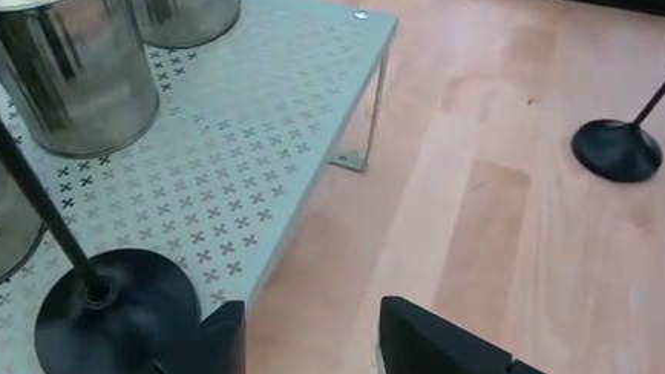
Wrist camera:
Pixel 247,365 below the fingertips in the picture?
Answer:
yes
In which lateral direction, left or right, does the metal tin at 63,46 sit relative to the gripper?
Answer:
left
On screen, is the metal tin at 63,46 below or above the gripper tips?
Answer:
above
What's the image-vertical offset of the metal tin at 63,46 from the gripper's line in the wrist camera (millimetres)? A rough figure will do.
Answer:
up: 57 millimeters
